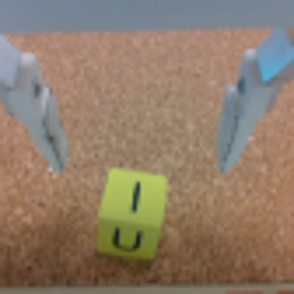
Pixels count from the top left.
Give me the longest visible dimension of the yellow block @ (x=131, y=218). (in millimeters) 44 millimeters.
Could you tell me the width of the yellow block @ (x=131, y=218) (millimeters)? 31 millimeters.
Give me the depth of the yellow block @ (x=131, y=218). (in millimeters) 189 millimeters.
